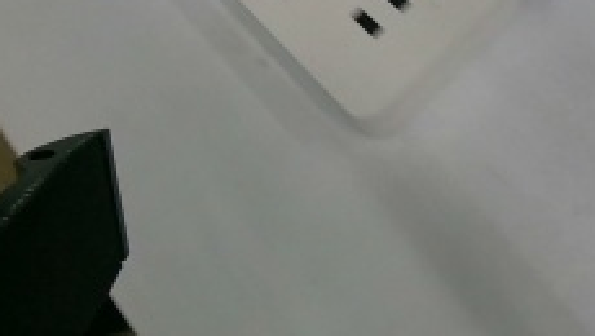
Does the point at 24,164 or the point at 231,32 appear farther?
the point at 231,32

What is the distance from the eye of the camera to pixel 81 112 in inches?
10.94

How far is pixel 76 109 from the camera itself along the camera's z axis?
0.279 metres

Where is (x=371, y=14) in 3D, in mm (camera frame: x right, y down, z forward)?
(28, -58, 210)

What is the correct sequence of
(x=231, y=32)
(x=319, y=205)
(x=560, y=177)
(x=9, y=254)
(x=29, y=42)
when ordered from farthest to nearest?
1. (x=29, y=42)
2. (x=231, y=32)
3. (x=319, y=205)
4. (x=560, y=177)
5. (x=9, y=254)

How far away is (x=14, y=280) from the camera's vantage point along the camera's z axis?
70mm

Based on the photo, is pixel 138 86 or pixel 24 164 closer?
pixel 24 164

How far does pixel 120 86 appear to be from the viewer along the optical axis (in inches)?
10.77

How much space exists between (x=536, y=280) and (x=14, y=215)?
0.602 ft

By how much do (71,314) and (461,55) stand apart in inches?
6.89

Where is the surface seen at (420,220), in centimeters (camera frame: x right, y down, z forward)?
(4.9, 2.1, 21.9)

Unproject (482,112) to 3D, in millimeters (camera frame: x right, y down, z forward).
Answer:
(74, -22, 219)

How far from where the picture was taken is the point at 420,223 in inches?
8.63

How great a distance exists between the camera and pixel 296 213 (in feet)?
0.774

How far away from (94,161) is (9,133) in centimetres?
22.7

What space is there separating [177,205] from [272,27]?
0.295ft

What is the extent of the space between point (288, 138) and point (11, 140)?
0.146 m

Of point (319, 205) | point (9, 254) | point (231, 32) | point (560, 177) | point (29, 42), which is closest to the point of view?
point (9, 254)

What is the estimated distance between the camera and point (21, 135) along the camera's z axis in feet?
0.940

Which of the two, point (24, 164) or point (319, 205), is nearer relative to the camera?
point (24, 164)

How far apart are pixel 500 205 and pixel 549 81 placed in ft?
0.172

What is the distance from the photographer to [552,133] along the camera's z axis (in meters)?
0.210

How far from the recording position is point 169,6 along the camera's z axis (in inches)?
10.75
